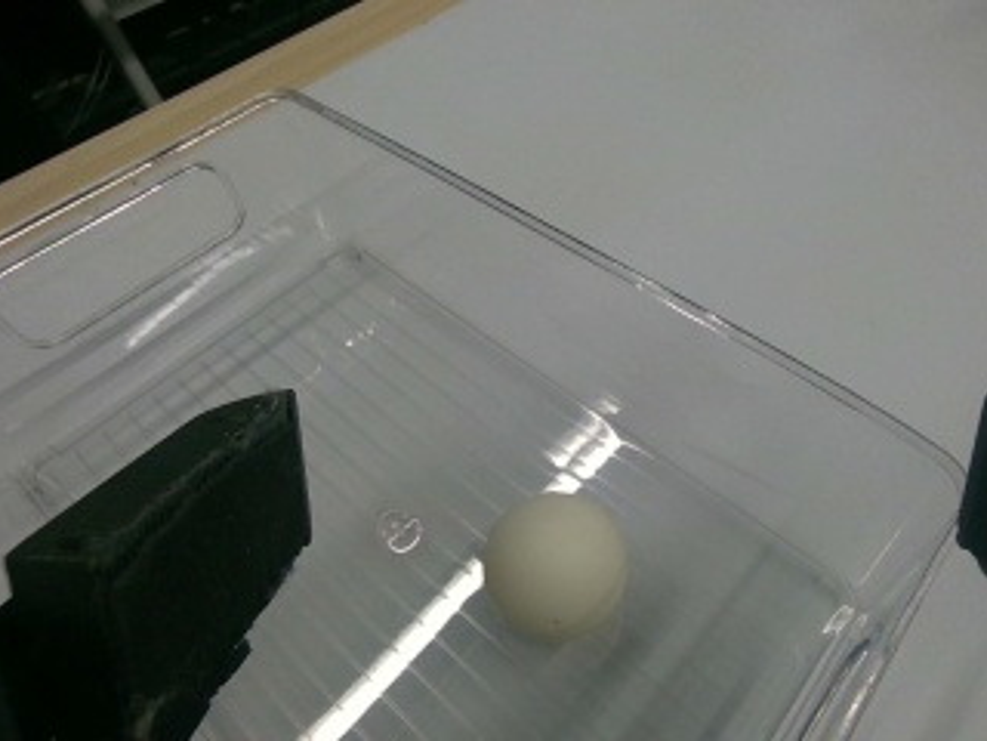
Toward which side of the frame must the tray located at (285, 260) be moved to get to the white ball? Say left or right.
Right
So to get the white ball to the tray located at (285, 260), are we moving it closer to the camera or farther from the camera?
Farther
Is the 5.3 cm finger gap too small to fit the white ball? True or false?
False
